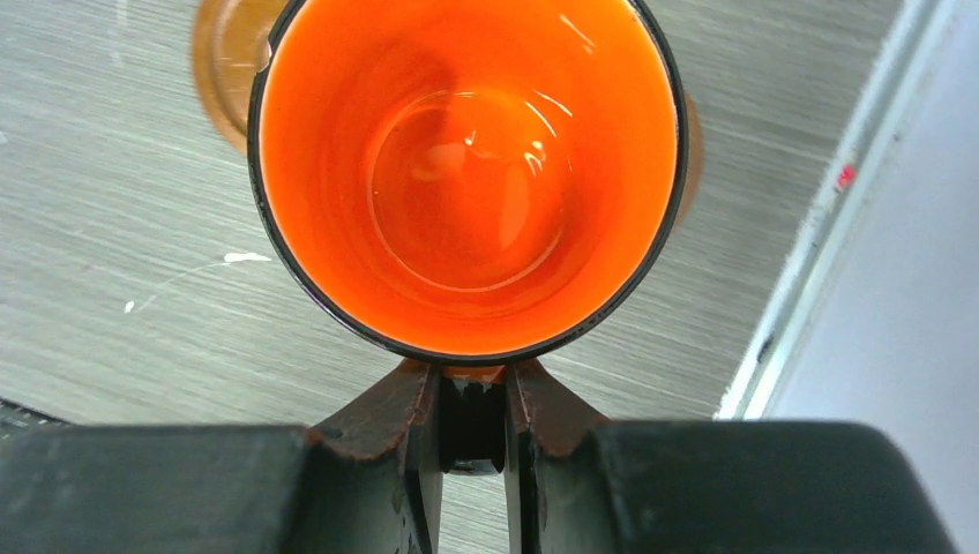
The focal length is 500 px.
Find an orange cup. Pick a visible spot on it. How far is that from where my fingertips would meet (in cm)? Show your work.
Where the fingertips would meet: pixel (473, 344), depth ≈ 14.9 cm
Orange cup: pixel (466, 126), depth ≈ 13.7 cm
Ahead = object depth − fingertip depth = 13.7 − 14.9 = -1.2 cm
Right of the fingertips ≈ -0.1 cm
Down from the fingertips ≈ -6.1 cm
Distance = √(ahead² + right² + down²) = √((-1.2)² + (-0.1)² + (-6.1)²) = 6.2 cm
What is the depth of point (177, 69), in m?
0.273
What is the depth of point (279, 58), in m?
0.093
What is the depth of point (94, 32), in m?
0.275
